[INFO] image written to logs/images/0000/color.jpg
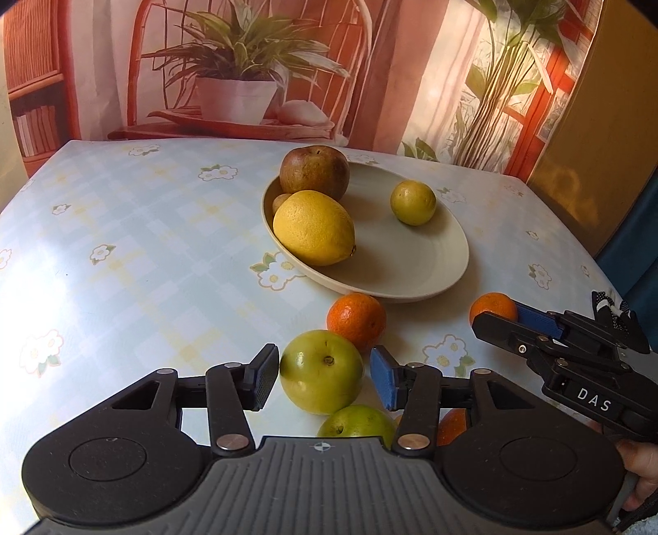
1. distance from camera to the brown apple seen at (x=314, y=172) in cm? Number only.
25.4
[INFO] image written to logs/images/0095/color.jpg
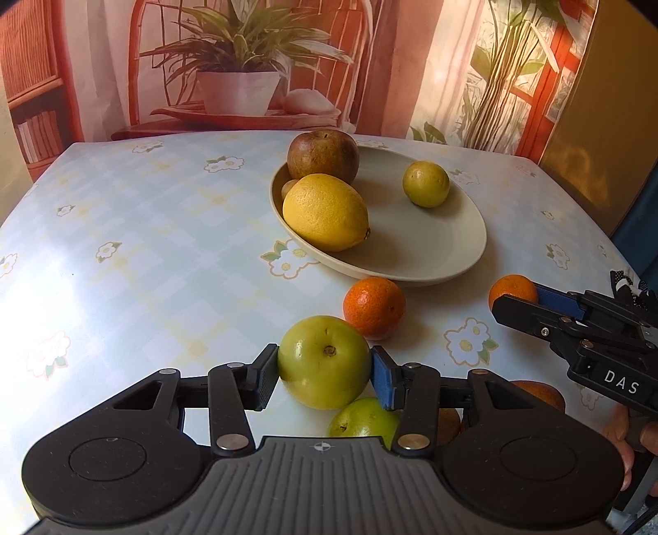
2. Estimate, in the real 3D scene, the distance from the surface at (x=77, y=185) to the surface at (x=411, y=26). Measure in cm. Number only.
55.9
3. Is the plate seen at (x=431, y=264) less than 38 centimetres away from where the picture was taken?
yes
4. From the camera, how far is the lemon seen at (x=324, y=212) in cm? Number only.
19.9
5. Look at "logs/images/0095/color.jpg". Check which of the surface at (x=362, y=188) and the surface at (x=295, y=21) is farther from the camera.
surface at (x=295, y=21)
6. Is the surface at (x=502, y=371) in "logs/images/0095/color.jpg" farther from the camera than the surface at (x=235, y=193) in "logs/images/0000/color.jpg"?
no
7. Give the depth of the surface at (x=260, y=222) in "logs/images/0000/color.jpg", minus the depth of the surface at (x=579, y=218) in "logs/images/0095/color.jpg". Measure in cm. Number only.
-9.1
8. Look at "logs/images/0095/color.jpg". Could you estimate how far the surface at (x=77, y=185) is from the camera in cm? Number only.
27.8
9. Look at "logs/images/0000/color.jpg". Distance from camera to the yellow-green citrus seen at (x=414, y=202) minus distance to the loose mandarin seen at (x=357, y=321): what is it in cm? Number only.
9.8
